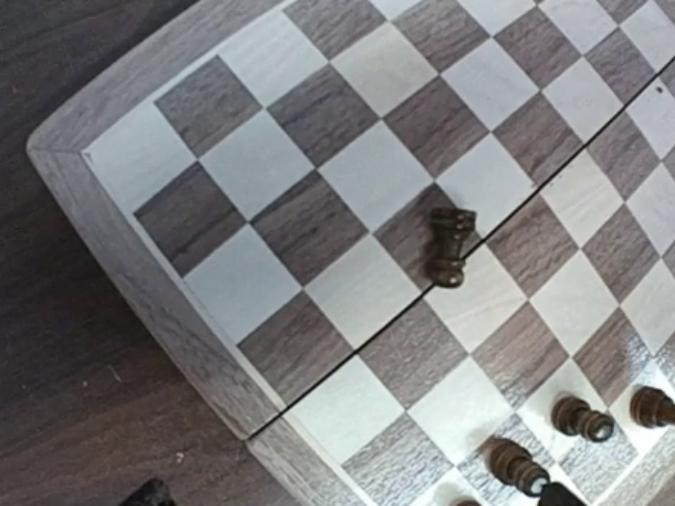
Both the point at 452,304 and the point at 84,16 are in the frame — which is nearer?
the point at 452,304

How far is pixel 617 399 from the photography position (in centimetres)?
18.4

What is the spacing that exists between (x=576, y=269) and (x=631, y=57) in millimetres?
104

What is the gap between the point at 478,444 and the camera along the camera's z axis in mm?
178

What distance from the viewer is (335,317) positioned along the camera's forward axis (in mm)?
178

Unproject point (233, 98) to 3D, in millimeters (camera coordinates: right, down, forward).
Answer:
(-39, -57, 182)

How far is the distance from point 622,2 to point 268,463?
0.253 metres

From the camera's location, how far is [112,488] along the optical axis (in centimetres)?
19.0

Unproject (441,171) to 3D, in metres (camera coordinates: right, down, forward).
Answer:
(0.038, -0.030, 0.185)

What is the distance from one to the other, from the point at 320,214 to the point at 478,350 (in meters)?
0.075

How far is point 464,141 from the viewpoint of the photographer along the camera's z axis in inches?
7.36

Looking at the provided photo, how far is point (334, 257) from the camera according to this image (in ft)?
0.590

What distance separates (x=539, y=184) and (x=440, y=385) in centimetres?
8.6

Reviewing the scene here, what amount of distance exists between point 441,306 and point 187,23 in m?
0.146

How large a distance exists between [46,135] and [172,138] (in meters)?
0.053

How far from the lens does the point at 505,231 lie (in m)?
0.185

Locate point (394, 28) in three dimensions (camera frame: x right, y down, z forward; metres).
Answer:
(0.022, -0.089, 0.189)

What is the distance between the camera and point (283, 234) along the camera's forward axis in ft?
0.588

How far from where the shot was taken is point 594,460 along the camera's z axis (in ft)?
0.596
